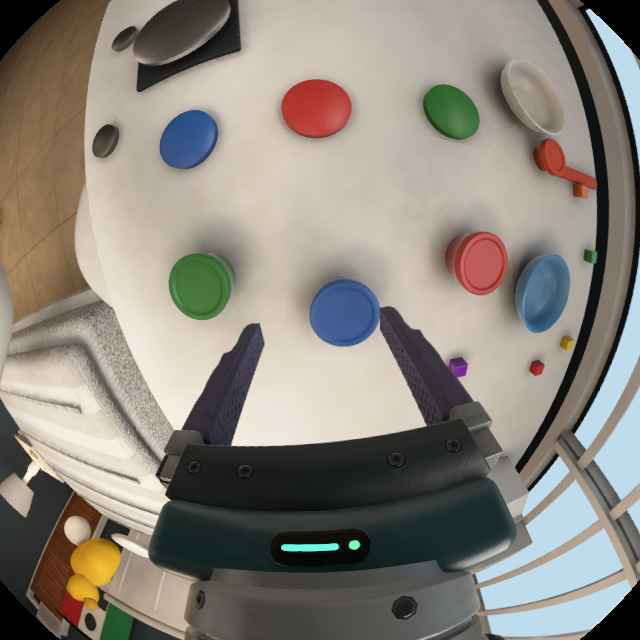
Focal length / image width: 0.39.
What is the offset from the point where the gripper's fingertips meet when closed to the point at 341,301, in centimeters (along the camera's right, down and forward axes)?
(1.7, -1.9, 2.9)

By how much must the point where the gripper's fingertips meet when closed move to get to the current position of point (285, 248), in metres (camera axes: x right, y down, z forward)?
(-0.031, -0.068, 0.046)

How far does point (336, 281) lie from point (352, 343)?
0.06 metres

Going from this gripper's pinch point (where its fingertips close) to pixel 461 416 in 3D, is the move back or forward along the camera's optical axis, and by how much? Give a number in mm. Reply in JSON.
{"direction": "back", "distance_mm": 101}

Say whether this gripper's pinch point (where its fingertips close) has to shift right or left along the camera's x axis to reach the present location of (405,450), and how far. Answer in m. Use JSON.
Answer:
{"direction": "right", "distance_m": 0.020}

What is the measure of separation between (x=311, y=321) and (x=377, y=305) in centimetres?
5.5

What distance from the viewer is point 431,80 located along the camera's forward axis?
5.59 inches

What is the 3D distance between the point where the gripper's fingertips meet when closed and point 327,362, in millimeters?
104

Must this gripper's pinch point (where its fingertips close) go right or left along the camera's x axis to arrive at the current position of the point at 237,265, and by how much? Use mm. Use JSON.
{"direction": "left", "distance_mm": 77}

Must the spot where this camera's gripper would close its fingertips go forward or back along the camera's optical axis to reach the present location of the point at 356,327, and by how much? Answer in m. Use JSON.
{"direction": "forward", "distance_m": 0.038}

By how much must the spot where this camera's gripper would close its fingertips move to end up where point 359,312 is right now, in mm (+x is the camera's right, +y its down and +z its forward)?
(32, -10, 33)

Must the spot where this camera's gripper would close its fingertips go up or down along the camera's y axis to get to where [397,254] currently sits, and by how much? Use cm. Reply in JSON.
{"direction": "up", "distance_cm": 6.5}

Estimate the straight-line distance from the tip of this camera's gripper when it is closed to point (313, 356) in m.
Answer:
0.10

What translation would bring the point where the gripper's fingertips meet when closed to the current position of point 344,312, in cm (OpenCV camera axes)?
(2.0, -1.0, 3.3)

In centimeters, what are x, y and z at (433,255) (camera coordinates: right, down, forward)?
(10.9, -6.2, 21.7)

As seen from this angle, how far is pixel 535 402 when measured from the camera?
315 millimetres

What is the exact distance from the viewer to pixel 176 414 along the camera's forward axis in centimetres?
30.1

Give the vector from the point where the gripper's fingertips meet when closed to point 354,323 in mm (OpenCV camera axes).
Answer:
(28, -1, 37)

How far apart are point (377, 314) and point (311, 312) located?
5.4 cm

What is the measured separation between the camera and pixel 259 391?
0.28m
